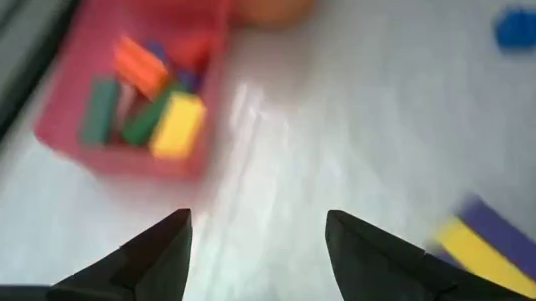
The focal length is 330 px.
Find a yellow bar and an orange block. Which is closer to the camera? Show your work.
Yellow bar: at (463, 243), depth ≈ 23.0 cm
Orange block: at (141, 68), depth ≈ 29.6 cm
Depths: 23.0 < 29.6
Answer: yellow bar
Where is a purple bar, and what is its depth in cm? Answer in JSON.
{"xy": [512, 243], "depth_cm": 22.8}
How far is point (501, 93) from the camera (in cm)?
29.2
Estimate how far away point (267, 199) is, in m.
0.270
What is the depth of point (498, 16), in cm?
32.5
